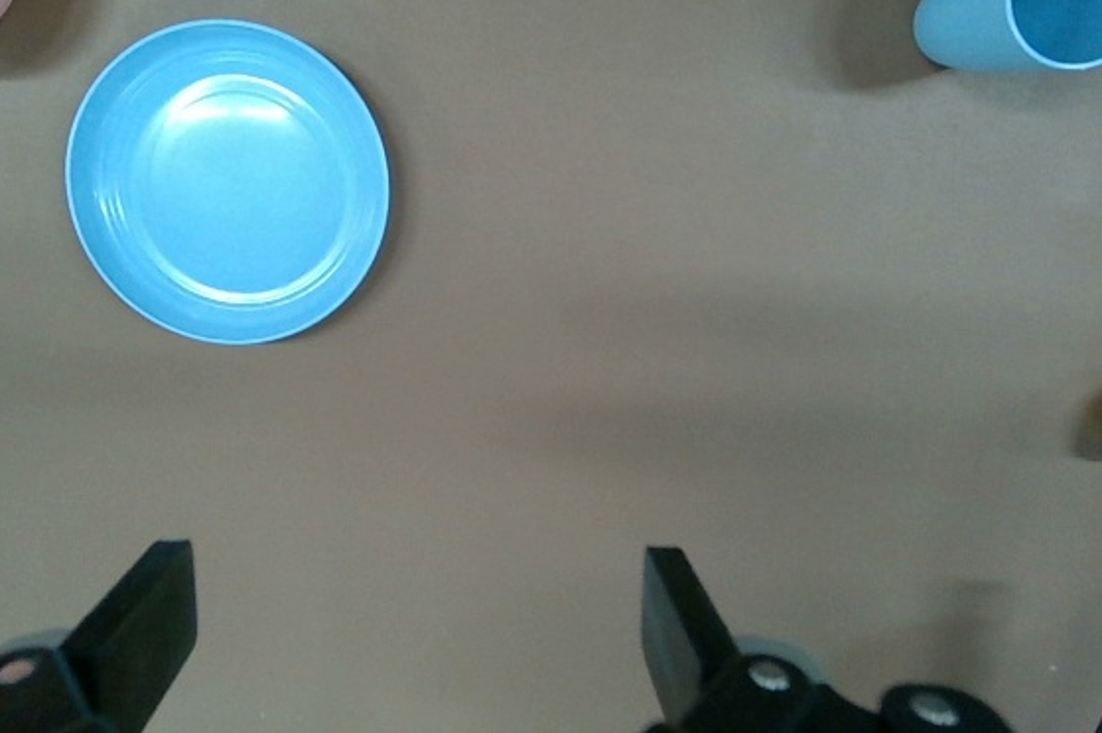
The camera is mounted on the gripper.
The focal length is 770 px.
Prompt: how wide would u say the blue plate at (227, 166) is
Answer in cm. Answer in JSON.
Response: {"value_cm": 19.8}

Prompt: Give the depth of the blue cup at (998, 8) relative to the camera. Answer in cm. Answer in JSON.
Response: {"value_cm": 38.5}

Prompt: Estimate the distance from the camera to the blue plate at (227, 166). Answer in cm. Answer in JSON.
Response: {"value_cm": 48.5}

